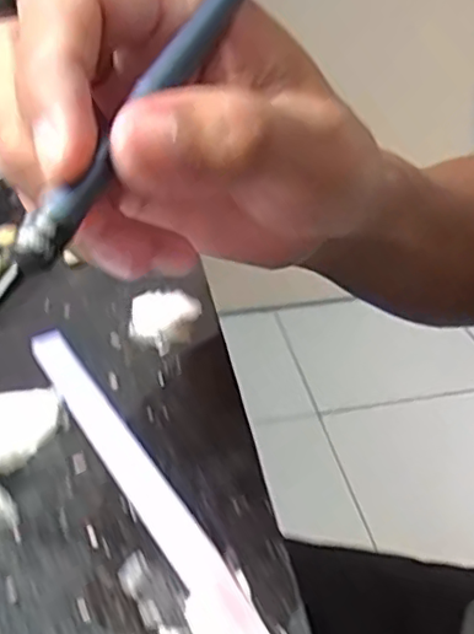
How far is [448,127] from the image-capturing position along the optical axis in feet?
4.808

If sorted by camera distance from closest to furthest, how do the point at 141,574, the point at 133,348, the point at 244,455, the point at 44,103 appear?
the point at 44,103, the point at 141,574, the point at 244,455, the point at 133,348

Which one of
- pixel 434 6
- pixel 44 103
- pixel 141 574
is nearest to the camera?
pixel 44 103

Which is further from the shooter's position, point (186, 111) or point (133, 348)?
point (133, 348)

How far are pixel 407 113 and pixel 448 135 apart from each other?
129 mm

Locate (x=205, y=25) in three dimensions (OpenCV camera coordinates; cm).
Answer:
(-0.7, -6.7, 15.7)

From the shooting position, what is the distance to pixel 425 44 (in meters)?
1.355

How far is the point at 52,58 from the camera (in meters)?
0.133

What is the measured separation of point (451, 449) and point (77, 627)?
1346 millimetres

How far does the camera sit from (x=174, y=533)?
6.42 inches

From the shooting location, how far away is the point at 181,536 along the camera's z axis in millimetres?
162

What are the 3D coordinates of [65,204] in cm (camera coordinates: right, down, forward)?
(-3.3, -2.2, 13.4)

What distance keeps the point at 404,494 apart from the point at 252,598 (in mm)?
1305

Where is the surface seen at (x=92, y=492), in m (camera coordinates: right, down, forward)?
(-0.036, 0.043, 0.176)

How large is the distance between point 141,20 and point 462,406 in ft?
4.438

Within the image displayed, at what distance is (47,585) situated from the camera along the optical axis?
154 millimetres

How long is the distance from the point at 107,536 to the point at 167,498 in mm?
16

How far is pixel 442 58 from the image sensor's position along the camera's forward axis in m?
1.386

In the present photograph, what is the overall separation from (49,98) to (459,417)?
4.528ft

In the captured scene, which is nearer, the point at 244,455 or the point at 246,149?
the point at 246,149

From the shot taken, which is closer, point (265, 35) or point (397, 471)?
point (265, 35)

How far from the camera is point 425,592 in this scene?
492mm

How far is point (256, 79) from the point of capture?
0.173 metres
